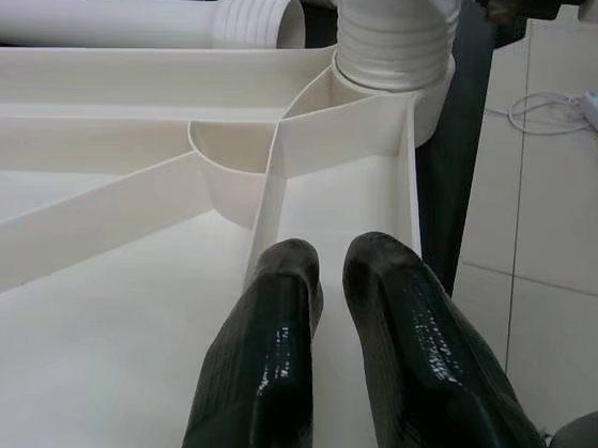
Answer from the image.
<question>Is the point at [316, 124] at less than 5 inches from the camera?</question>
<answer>No</answer>
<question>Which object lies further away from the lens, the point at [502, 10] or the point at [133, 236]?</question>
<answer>point at [133, 236]</answer>
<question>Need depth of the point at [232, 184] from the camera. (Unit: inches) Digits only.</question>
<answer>7.3</answer>
